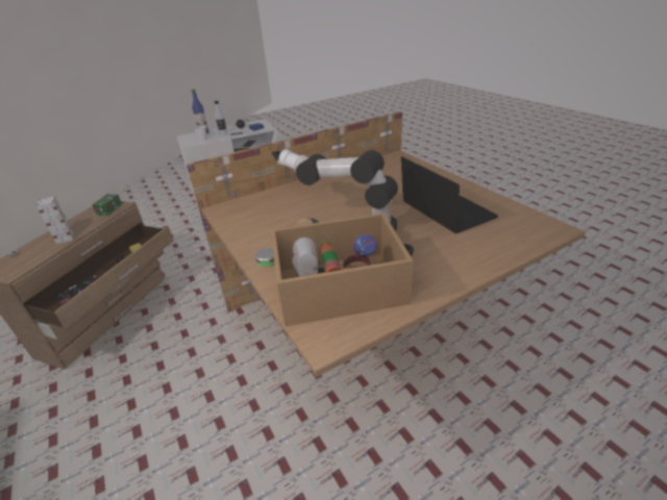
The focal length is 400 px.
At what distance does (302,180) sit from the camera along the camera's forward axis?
1622mm

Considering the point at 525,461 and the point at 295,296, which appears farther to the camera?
the point at 525,461

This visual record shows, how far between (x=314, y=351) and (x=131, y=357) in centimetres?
135.0

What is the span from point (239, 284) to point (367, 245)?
1.152 m

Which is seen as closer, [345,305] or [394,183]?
[345,305]

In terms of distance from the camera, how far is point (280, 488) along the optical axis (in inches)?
57.66

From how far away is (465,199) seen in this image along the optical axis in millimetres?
1792

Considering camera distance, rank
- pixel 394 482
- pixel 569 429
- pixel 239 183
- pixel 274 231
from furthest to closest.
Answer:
pixel 239 183
pixel 569 429
pixel 394 482
pixel 274 231

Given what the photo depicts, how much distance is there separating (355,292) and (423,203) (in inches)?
26.53

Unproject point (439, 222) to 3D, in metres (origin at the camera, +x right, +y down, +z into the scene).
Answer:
(0.437, -0.114, 1.649)

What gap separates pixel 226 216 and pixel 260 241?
0.970ft

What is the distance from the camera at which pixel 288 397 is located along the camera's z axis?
1.781m

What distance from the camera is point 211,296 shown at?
2.396 meters

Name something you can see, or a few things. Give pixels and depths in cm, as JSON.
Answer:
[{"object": "laptop", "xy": [440, 199], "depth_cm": 157.9}, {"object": "can", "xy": [265, 257], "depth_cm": 146.9}, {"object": "bottle", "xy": [329, 257], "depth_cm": 121.9}, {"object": "jar", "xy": [365, 245], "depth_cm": 128.1}]

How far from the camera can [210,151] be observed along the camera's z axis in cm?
274.0

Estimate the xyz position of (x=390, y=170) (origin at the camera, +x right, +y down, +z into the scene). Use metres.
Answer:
(0.304, -0.427, 2.138)

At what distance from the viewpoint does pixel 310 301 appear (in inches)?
46.53

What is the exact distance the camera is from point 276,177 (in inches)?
80.03
